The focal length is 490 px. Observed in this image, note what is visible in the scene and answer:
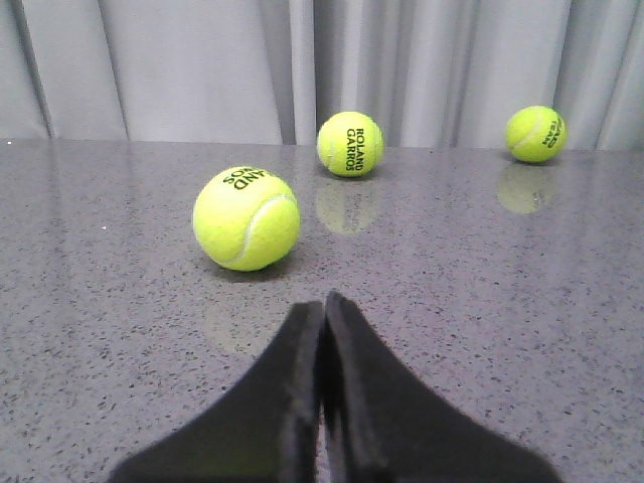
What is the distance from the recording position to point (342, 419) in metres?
0.083

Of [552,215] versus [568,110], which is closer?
[552,215]

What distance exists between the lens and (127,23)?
22.93 inches

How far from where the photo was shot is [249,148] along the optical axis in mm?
622

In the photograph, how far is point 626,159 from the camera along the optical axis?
0.611 meters

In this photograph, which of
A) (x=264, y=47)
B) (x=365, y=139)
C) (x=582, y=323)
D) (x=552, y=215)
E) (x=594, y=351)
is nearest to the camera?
(x=594, y=351)

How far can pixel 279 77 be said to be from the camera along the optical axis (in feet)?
2.045

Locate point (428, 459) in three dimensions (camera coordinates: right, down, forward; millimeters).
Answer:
(13, 29, 60)

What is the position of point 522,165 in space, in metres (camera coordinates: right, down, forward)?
(0.232, -0.062, 0.577)

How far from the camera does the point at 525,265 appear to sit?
1.132 feet

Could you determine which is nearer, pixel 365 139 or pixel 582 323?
pixel 582 323

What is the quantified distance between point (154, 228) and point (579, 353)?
11.78 inches

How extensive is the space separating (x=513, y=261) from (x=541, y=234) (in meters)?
0.061

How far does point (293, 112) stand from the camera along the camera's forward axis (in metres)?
0.637

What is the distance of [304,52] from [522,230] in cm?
34.2

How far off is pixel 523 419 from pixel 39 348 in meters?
0.231

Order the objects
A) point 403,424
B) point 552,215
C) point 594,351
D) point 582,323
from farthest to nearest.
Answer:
point 552,215
point 582,323
point 594,351
point 403,424

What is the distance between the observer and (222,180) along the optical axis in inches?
11.84

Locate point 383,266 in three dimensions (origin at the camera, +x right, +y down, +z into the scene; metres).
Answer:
(0.042, 0.032, 0.337)

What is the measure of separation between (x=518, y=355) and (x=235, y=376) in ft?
0.464

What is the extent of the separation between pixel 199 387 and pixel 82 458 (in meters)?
0.053

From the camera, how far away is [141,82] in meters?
0.609
